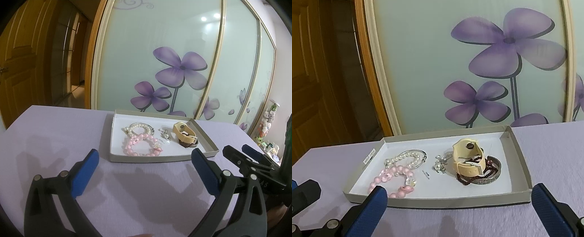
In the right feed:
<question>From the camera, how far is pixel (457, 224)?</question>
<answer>188 mm</answer>
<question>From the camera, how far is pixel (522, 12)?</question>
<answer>528 mm</answer>
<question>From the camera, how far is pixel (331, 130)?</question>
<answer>1483 mm</answer>
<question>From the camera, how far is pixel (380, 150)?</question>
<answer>387 mm</answer>
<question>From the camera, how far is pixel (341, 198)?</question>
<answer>269 mm</answer>
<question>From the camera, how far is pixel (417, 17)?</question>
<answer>610 mm</answer>
